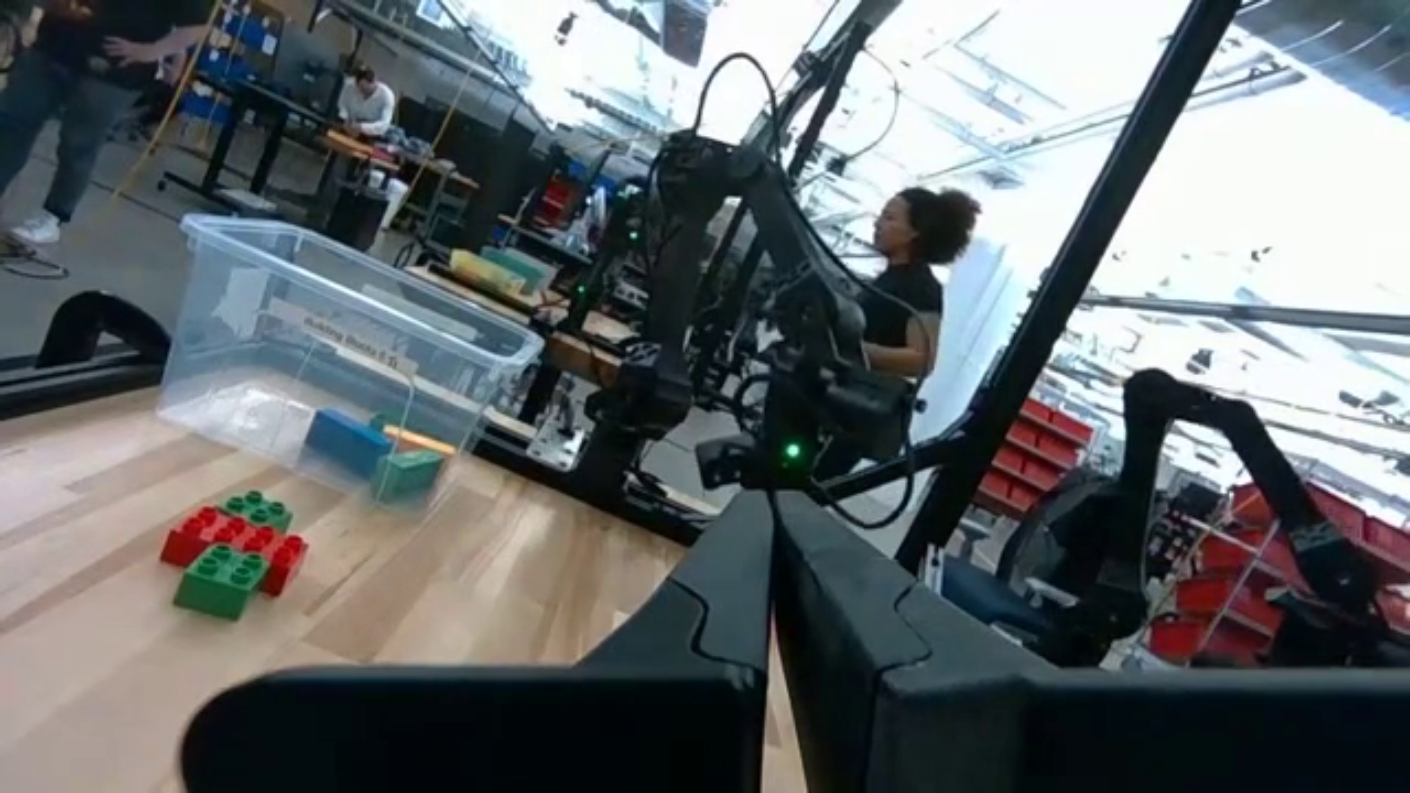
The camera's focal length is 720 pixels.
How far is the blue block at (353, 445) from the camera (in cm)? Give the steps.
True size ≈ 5.5 cm
Edges: (310, 423), (379, 458)
Apparent size = sqrt((379 - 310)^2 + (458 - 423)^2) = 77 px
Distance = focal length * true size / apparent size = 720 * 5.5 / 77 = 51.4 cm
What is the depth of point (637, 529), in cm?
76.2
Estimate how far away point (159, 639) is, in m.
0.338
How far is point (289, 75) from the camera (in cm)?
419.5
